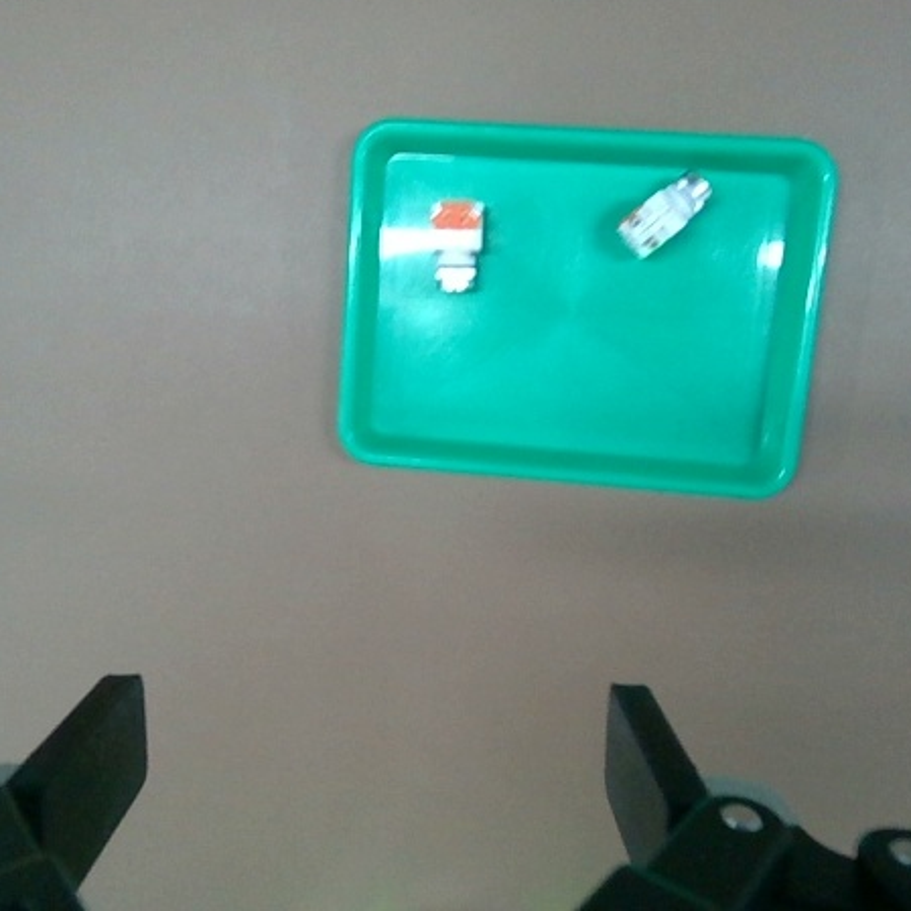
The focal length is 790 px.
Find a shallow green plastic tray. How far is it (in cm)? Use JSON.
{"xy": [597, 364], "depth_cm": 59.2}
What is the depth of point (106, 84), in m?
0.598
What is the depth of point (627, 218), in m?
0.556
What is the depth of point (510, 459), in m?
0.595
